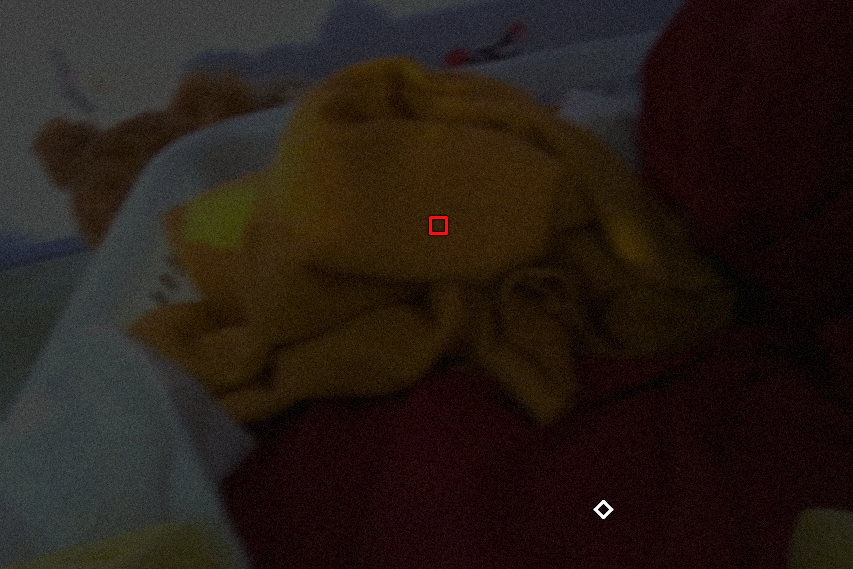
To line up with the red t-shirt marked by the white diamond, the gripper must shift right.
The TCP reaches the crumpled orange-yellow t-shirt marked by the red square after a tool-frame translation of 0.014 meters left, 0.032 meters up and 0.070 meters forward.
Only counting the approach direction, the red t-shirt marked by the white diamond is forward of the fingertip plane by 0.012 meters.
